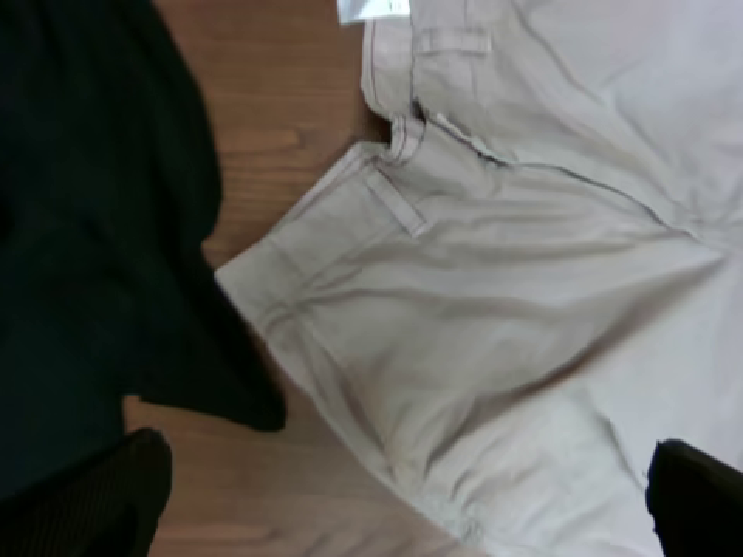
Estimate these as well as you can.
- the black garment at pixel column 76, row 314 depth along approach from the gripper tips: 8.5 inches.
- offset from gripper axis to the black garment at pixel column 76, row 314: Left 8.8 inches, down 3.7 inches.
